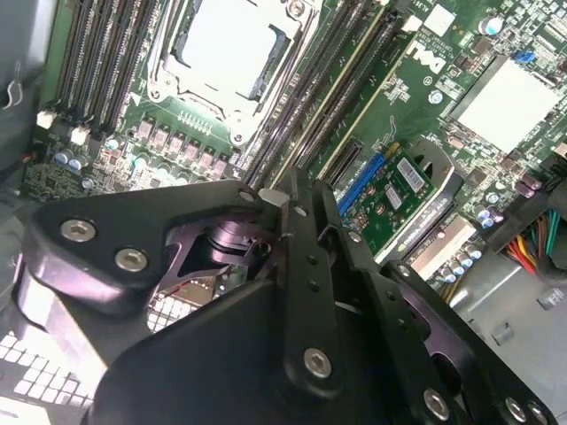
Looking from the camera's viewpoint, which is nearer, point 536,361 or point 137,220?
point 137,220

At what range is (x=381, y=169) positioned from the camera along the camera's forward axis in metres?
0.22

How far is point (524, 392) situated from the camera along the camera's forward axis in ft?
0.28

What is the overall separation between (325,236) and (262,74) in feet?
0.39

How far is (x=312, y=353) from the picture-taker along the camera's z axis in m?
0.07

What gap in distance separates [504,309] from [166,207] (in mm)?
247

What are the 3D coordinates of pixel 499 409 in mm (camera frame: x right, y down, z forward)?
(49, 45, 78)

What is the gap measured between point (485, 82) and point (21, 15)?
0.827ft

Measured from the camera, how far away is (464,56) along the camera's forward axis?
19.9 centimetres

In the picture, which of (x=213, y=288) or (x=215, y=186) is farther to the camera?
(x=213, y=288)

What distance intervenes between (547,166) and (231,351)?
0.836ft

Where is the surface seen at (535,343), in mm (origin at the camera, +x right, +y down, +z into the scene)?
(156, 82, 213)

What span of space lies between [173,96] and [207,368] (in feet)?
0.61

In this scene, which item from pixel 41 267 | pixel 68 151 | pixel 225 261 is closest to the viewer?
pixel 41 267

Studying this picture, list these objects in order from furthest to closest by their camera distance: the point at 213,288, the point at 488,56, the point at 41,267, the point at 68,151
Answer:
the point at 213,288, the point at 68,151, the point at 488,56, the point at 41,267

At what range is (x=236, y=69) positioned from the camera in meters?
0.20

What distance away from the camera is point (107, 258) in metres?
0.07

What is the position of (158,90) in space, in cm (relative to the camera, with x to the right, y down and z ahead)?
(-7.5, -7.2, 21.0)

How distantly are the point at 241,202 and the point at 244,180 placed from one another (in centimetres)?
13.2

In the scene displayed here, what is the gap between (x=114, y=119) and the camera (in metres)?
0.22

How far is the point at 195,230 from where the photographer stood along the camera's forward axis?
0.10 meters

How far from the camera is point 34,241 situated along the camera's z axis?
66mm

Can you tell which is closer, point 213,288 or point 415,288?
point 415,288
